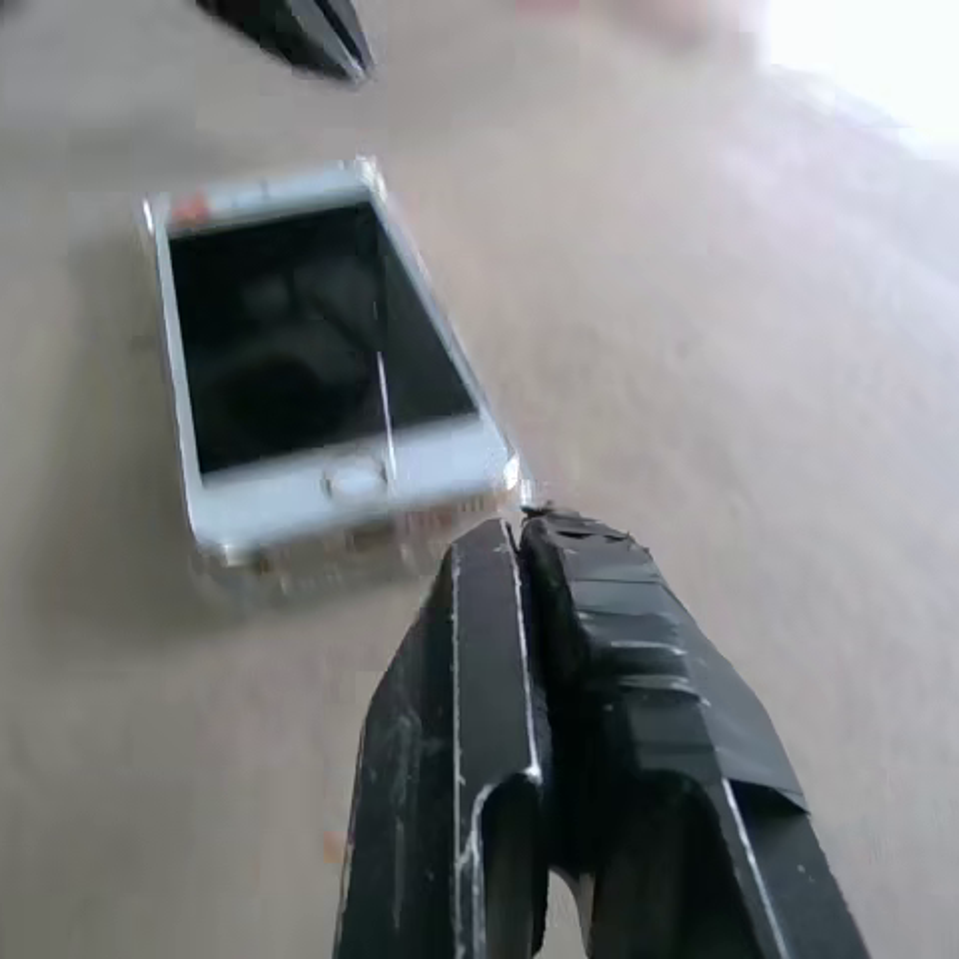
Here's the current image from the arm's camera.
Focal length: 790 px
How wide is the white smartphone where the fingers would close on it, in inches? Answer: 2.2
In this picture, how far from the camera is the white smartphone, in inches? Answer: 5.7
